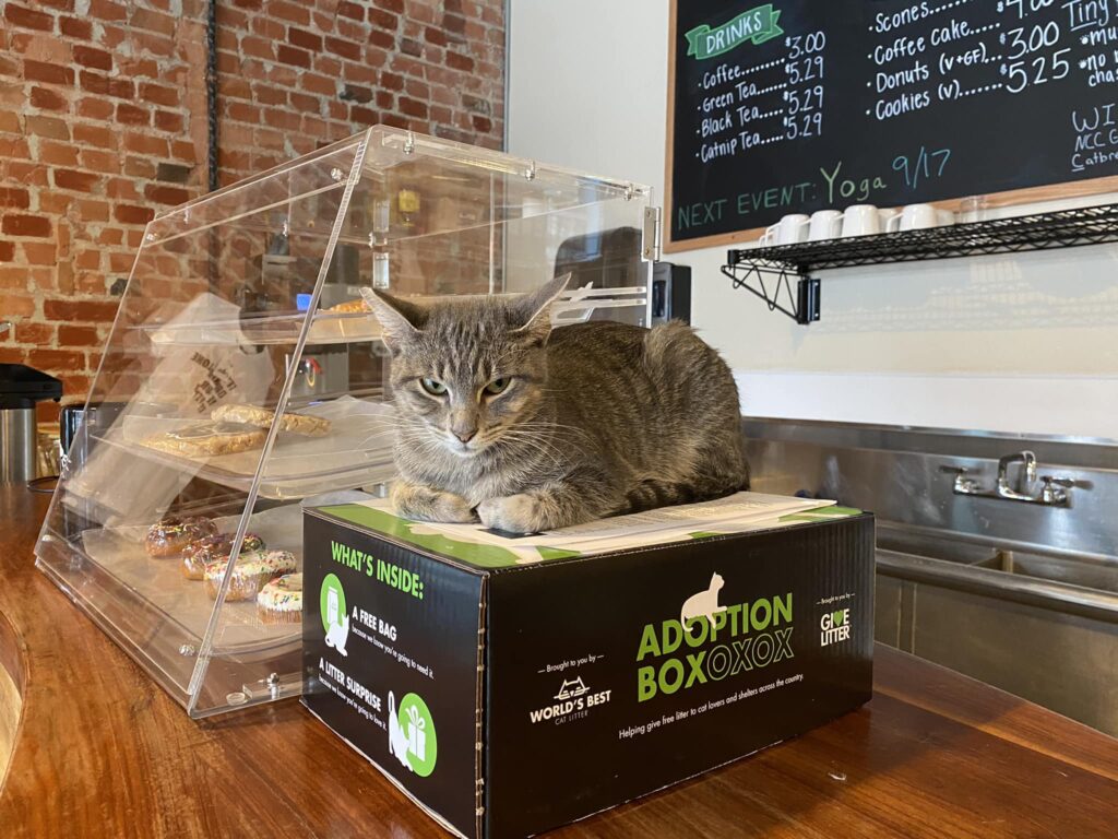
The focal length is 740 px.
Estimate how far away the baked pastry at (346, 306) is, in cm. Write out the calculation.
Opposite edges: (327, 309), (369, 309)
Real span ≈ 5.2 cm
Span in pixels = 369 - 327 = 42 px
Depth = focal length · real span / span in pixels = 740 · 5.2 / 42 = 91.6 cm
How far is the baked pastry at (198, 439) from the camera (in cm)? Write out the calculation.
Opposite edges: (143, 444), (267, 434)
Real span ≈ 16.5 cm
Span in pixels = √((267 - 143)² + (444 - 434)²) = 124 px
Depth = focal length · real span / span in pixels = 740 · 16.5 / 124 = 98.5 cm
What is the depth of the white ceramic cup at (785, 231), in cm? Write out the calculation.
Opposite edges: (762, 237), (808, 234)
Real span ≈ 13.0 cm
Span in pixels = √((808 - 762)² + (237 - 234)²) = 46 px
Depth = focal length · real span / span in pixels = 740 · 13.0 / 46 = 209.1 cm
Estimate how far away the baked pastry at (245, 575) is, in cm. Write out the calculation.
Opposite edges: (206, 585), (298, 565)
Real span ≈ 11.3 cm
Span in pixels = √((298 - 206)² + (585 - 565)²) = 94 px
Depth = focal length · real span / span in pixels = 740 · 11.3 / 94 = 89.0 cm
